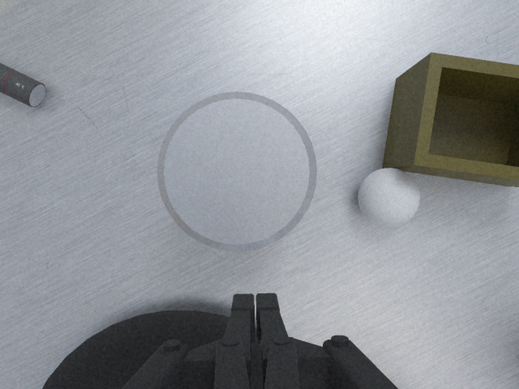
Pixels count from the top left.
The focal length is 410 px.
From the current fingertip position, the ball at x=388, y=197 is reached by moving 8 centimeters right, 4 centimeters up and 10 centimeters forward.
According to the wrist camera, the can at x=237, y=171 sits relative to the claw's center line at 5 centimeters up.
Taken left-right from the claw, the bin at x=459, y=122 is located 15 centimeters right.
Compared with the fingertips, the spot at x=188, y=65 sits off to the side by 5 centimeters left.
